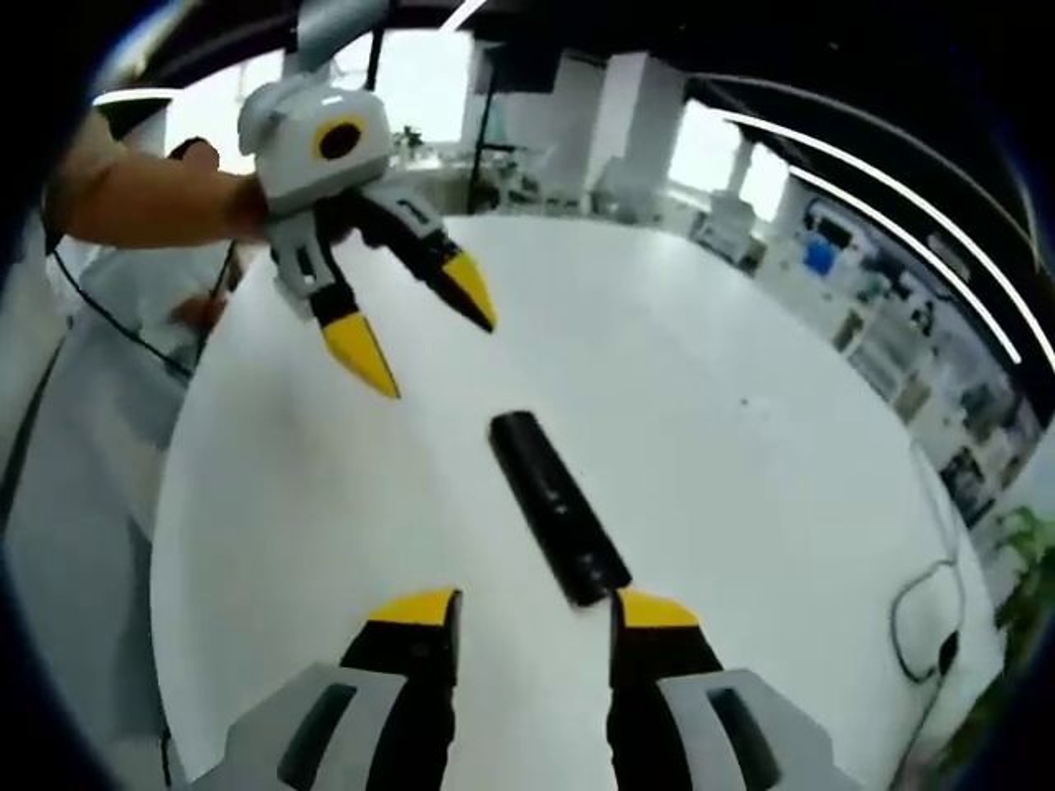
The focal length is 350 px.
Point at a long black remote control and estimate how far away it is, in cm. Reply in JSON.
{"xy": [587, 567], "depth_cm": 20.1}
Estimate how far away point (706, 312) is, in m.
0.53
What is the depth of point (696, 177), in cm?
274.3
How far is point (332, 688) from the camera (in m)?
0.05
